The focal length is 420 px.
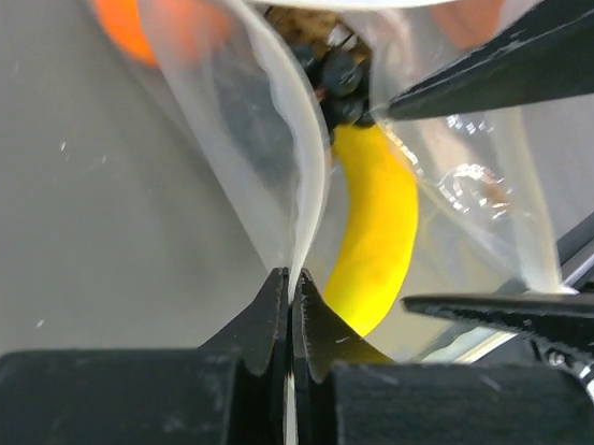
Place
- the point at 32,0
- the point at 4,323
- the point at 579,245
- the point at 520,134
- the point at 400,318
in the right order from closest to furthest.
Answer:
the point at 4,323, the point at 32,0, the point at 400,318, the point at 520,134, the point at 579,245

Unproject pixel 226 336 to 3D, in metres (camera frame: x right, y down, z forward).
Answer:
(-0.015, 0.024, 0.087)

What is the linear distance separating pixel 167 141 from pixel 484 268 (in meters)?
0.29

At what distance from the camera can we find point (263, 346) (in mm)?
81

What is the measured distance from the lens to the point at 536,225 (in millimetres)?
424

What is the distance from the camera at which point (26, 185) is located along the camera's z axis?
0.687ft

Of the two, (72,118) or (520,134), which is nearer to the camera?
(72,118)

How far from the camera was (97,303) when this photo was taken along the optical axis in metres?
0.22

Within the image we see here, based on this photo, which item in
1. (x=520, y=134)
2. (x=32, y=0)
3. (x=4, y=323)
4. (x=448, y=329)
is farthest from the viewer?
(x=520, y=134)

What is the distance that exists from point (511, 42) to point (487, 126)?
31.0 centimetres

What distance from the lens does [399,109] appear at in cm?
14.3

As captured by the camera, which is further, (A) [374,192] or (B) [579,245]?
(B) [579,245]

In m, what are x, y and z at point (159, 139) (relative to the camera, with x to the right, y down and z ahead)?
(-0.081, -0.049, 0.246)

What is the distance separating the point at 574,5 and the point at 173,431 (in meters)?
0.13

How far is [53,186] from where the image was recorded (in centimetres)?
21.6

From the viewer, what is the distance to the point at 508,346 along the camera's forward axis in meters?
0.38

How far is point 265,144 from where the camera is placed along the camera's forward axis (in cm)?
25.9

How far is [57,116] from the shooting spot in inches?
8.66

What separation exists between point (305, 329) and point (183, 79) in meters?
0.20

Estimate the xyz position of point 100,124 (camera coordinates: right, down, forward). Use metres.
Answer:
(-0.110, -0.055, 0.230)

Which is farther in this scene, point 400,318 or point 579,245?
point 579,245

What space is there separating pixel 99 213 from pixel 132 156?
38 mm

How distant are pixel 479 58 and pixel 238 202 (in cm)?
17.4
